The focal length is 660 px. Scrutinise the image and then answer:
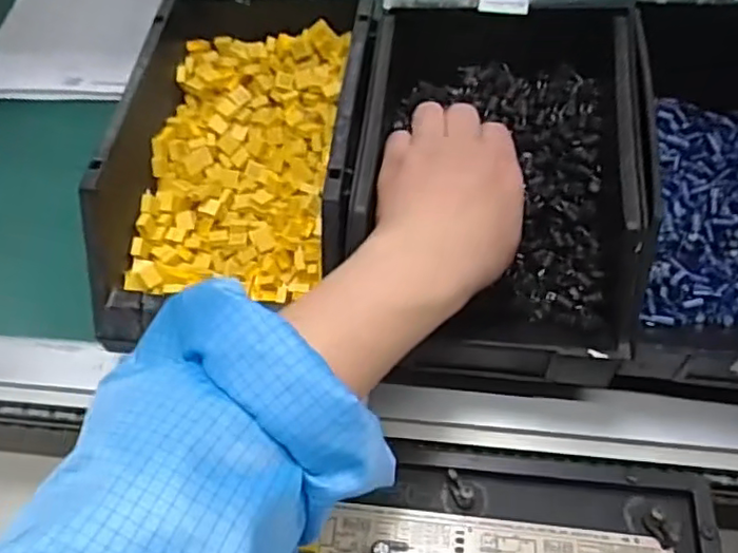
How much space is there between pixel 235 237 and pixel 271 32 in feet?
0.515

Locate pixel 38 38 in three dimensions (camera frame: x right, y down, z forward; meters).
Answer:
(-0.332, -0.238, 0.666)

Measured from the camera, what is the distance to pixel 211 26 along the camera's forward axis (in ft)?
1.594

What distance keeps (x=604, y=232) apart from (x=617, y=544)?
0.171 m

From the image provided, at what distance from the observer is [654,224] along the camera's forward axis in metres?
0.326

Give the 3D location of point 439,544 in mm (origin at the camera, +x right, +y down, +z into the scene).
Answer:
(38, 145, 357)

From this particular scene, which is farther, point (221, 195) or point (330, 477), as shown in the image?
point (221, 195)

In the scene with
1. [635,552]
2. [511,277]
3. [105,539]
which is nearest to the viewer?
[105,539]

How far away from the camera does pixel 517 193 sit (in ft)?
1.181

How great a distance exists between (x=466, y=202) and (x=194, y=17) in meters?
0.268

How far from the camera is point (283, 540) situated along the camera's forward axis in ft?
0.800

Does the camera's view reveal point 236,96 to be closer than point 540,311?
No

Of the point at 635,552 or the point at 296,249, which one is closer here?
the point at 635,552

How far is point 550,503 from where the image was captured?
1.205 feet

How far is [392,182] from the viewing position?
366mm

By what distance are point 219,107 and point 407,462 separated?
27.7 cm

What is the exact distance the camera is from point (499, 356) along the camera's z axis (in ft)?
1.206

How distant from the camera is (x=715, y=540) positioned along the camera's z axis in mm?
337

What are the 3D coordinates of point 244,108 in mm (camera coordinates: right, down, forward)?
(-89, -119, 473)

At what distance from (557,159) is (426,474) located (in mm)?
208

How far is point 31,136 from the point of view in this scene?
587 millimetres

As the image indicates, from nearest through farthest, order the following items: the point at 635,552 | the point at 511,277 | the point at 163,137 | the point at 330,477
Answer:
the point at 330,477
the point at 635,552
the point at 511,277
the point at 163,137
